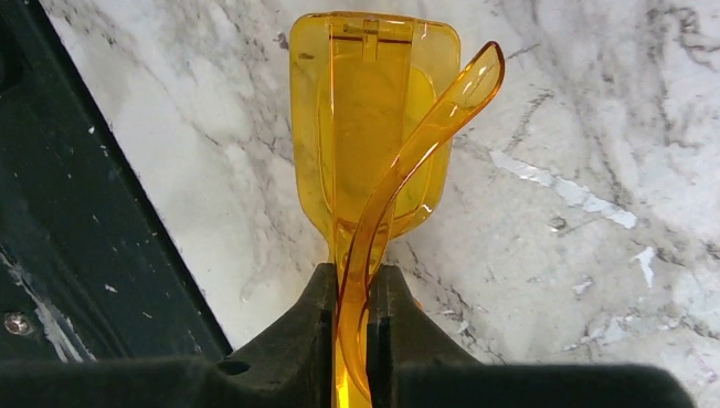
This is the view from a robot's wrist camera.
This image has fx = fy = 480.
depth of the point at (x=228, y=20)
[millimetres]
That's 166 mm.
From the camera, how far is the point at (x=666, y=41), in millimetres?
Estimated at 155 mm.
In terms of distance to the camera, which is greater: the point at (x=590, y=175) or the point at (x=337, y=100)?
The point at (x=590, y=175), it's more distant.
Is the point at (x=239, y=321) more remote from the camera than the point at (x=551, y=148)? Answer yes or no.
Yes.
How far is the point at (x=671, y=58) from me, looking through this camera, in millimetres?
Depth: 156 mm.
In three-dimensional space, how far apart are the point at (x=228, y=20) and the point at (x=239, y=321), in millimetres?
Close to 120 mm.
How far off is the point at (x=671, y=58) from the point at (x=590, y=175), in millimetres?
roughly 47 mm
